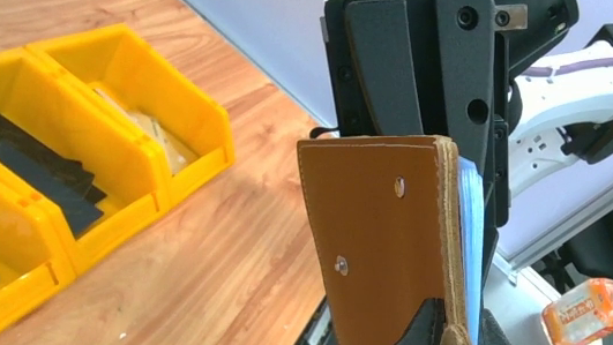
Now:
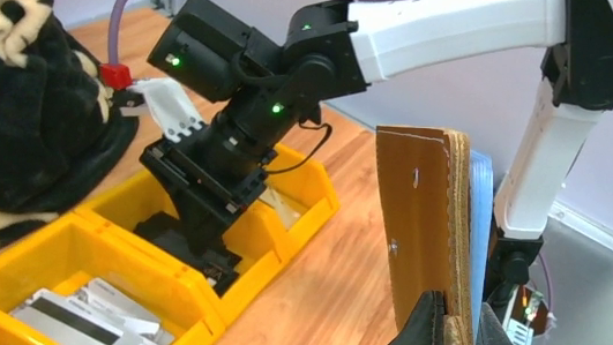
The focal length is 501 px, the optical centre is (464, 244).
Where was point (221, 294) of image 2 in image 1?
[77, 236]
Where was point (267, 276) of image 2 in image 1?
[138, 224]
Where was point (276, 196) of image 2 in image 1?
[159, 133]
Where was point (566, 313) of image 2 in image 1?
hidden
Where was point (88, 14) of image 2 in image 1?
out of view
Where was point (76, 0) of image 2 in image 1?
out of view
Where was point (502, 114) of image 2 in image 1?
hidden
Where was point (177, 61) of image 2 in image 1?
moved
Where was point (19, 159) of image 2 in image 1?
out of view
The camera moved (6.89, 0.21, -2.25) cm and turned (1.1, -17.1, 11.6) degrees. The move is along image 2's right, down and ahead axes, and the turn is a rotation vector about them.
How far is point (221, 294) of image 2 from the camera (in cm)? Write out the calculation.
In image 1: (77, 236)
Lens distortion: too large to triangulate
Estimated depth ≈ 54.0 cm
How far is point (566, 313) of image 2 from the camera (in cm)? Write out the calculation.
In image 1: hidden, so can't triangulate
Estimated depth ≈ 78.3 cm
